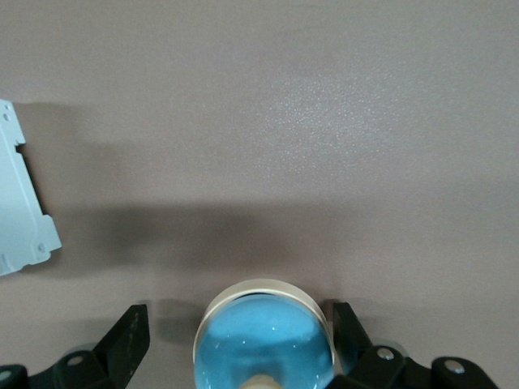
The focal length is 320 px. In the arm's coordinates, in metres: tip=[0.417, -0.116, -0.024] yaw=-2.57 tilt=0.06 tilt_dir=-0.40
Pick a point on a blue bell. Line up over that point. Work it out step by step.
Blue bell: pixel (263, 340)
Going straight down, the gripper lands at: (240, 309)
Gap right in the picture ≈ 0.013 m
Gap up in the picture ≈ 0.006 m (as if seen from straight overhead; perspective puts the point's pixel below the landing spot)
Picture right, in the arm's axes = (cos(yaw), sin(yaw)) = (cos(-2.57), sin(-2.57)) = (-0.841, -0.541)
Picture up, in the arm's axes = (-sin(yaw), cos(yaw)) = (0.541, -0.841)
Move = gap right × picture right + gap up × picture up = 0.013 × (-0.841, -0.541) + 0.006 × (0.541, -0.841) = (-0.008, -0.012) m
Goal = tip + move = (0.417, -0.116) + (-0.008, -0.012) = (0.409, -0.128) m
Distance to move = √((-0.008)² + (-0.012)²) = 0.014 m
Already lined up (within 0.02 m)? 0.014 < 0.02, so yes
